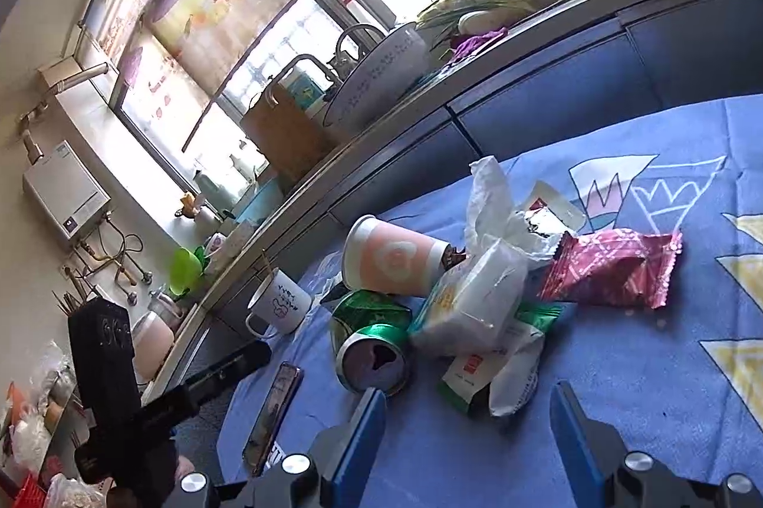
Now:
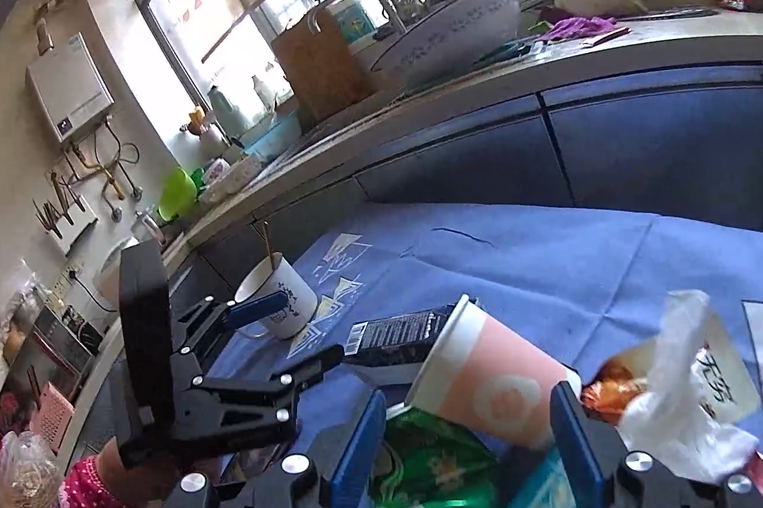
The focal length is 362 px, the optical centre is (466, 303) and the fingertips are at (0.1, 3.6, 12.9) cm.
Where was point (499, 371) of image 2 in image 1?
[387, 240]
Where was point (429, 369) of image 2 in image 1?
[347, 251]
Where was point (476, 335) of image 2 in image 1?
[371, 227]
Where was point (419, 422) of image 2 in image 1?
[356, 302]
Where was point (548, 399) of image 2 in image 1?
[422, 252]
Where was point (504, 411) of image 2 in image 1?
[396, 263]
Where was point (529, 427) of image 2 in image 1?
[415, 273]
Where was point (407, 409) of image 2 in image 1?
[348, 296]
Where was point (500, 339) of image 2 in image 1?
[386, 227]
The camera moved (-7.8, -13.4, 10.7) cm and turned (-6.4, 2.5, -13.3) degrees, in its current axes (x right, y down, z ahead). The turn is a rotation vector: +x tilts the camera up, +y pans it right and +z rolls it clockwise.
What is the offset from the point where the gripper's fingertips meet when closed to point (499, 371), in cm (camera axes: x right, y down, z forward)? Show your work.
Same point in image 1: (387, 240)
Lens distortion: small
Corrected for the turn = (387, 240) rotated by (6.4, -2.5, 13.3) degrees = (390, 178)
Parallax in y = 178 - 371 = -193 px
Pixels from centre = 178 - 303 = -125 px
Depth = (focal length * move down - pixels from centre * move ahead) / parallax = (362 * (-13.4) - (-125) * 10.7) / (-193) = (-4850.8 - (-1337.5)) / (-193) = -3513.3 / (-193) = 18.2 cm
Right of the camera = (x - centre x) * depth / focal length = (499 - 466) * 18.2 / 362 = 1.7 cm
Down from the camera = (y - centre y) * depth / focal length = (371 - 303) * 18.2 / 362 = 3.4 cm
Offset = (right, down, depth) - fingertips = (1.7, 3.4, 18.2) - (0.1, 3.6, 12.9) = (1.6, -0.2, 5.3) cm
Would the fingertips close on that exact spot? no
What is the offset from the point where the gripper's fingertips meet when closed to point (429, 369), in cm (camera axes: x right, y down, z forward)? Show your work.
Same point in image 1: (347, 251)
Lens distortion: small
Corrected for the turn = (347, 251) rotated by (6.4, -2.5, 13.3) degrees = (347, 179)
Parallax in y = 179 - 369 = -190 px
Pixels from centre = 179 - 303 = -124 px
Depth = (focal length * move down - pixels from centre * move ahead) / parallax = (362 * (-13.4) - (-124) * 10.7) / (-190) = (-4850.8 - (-1326.8)) / (-190) = -3524 / (-190) = 18.5 cm
Right of the camera = (x - centre x) * depth / focal length = (429 - 466) * 18.5 / 362 = -1.9 cm
Down from the camera = (y - centre y) * depth / focal length = (369 - 303) * 18.5 / 362 = 3.4 cm
Offset = (right, down, depth) - fingertips = (-1.9, 3.4, 18.5) - (0.1, 3.6, 12.9) = (-2.0, -0.2, 5.6) cm
Would the fingertips close on that exact spot? no
